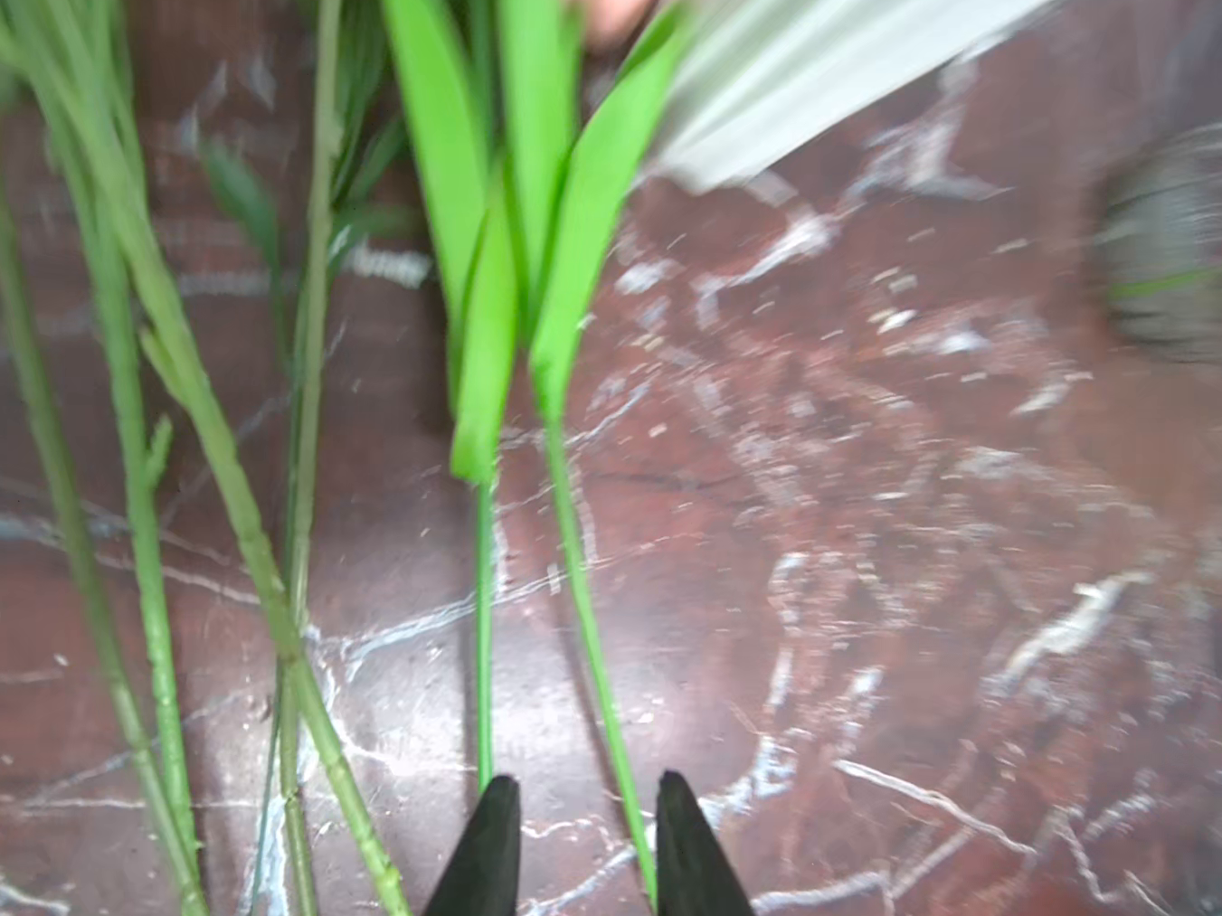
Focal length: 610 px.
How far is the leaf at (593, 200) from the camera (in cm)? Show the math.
True size: about 10.0 cm
Opposite edges: (534, 384), (652, 23)
Size in pixels = sqrt((652 - 534)^2 + (384 - 23)^2) = 380 px
Depth = focal length * true size / size in pixels = 610 * 10.0 / 380 = 16.1 cm
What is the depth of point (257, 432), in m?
0.16
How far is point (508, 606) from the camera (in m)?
0.19
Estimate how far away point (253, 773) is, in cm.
16.6
